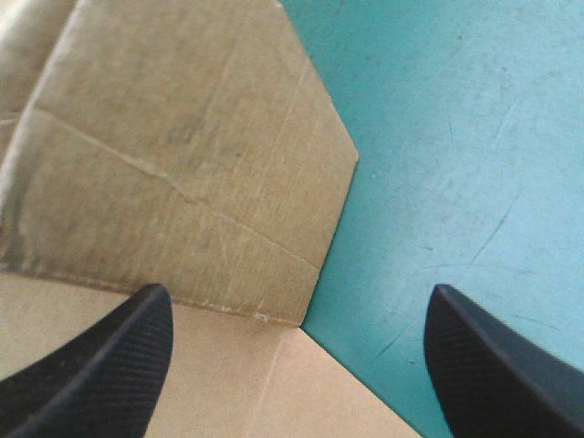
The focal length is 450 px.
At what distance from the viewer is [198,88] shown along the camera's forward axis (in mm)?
119

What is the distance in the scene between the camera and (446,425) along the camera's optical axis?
207 mm

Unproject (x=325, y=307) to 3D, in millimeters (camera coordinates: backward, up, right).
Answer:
(-239, -58, 18)

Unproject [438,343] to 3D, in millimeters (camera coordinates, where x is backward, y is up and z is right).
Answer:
(-111, -36, 36)

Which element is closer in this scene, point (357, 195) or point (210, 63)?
point (210, 63)

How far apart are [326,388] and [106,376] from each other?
163 millimetres

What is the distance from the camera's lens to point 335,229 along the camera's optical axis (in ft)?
0.812

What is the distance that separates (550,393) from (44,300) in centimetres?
30.6

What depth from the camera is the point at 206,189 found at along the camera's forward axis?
135 mm

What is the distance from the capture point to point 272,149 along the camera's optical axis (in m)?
0.161

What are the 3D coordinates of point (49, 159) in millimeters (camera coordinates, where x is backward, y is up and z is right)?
(-91, 8, -48)

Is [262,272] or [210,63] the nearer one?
[210,63]

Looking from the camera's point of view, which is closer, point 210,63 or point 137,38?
point 137,38

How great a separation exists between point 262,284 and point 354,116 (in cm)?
12.4

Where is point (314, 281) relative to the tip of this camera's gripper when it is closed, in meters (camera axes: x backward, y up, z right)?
(-0.117, -0.012, 0.011)

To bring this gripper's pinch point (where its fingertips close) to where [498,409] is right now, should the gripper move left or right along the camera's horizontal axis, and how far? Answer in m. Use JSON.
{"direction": "right", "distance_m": 0.036}

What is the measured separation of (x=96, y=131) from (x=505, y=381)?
3.70 inches

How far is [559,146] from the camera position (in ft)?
0.735

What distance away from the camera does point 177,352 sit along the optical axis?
0.257m

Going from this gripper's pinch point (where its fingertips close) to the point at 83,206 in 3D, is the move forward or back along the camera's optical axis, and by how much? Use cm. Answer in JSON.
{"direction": "back", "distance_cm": 2.2}

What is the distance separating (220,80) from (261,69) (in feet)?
0.065

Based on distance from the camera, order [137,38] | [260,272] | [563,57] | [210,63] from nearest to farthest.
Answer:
1. [137,38]
2. [210,63]
3. [260,272]
4. [563,57]

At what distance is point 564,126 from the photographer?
0.226m

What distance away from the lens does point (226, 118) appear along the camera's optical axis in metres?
0.133

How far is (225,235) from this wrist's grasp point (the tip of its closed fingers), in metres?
0.042

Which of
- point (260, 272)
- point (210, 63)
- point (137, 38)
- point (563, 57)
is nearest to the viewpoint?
point (137, 38)
